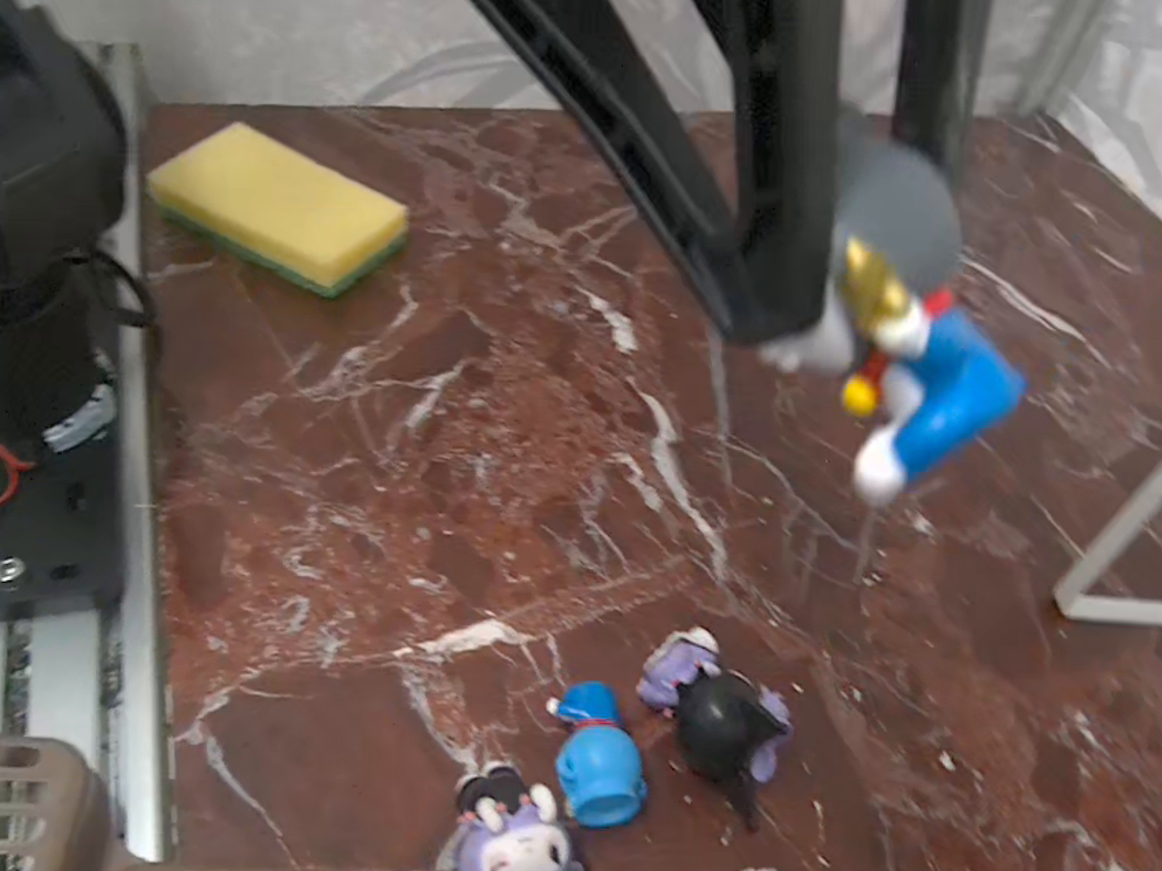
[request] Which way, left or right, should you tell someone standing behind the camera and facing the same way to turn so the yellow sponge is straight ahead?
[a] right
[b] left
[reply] b
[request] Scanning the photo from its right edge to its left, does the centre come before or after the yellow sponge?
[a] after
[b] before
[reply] b
